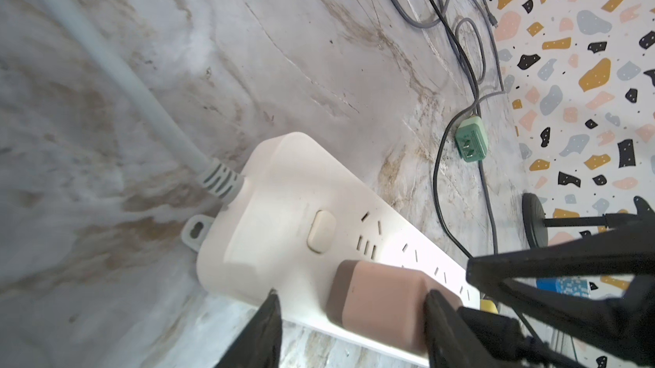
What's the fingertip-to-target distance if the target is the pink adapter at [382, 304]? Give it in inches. 0.5 in
